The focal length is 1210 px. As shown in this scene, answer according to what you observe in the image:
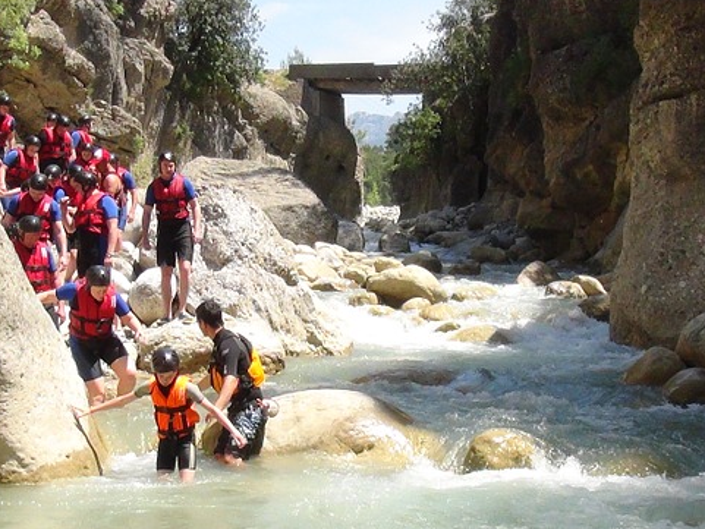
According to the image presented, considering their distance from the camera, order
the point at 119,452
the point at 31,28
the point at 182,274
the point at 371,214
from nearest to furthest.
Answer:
the point at 119,452
the point at 182,274
the point at 31,28
the point at 371,214

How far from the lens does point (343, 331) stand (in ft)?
48.0

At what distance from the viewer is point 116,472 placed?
7687 millimetres

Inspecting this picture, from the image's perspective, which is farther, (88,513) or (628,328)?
(628,328)

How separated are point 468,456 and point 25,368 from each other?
3083 millimetres

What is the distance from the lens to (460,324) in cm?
1655

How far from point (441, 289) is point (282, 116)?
21.6 metres

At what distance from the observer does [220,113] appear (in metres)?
38.0

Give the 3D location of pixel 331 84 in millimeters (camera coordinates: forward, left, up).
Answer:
(46114, 777, 6830)

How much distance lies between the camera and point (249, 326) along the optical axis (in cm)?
1264

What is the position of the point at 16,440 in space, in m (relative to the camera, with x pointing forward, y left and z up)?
(6.96, 1.94, -1.02)

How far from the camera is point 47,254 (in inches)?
410

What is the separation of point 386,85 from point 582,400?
33764 mm

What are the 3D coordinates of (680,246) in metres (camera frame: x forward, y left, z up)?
(14.28, -3.89, 0.20)

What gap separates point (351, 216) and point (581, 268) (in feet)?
59.6

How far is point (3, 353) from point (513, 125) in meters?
27.0

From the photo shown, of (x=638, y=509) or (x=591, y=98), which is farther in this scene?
(x=591, y=98)

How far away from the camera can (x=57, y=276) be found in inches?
426

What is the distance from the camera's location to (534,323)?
16924 mm

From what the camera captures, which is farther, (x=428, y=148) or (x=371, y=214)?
(x=371, y=214)

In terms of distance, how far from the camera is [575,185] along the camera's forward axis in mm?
26916

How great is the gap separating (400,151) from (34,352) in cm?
3933

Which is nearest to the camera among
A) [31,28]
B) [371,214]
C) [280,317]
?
[280,317]
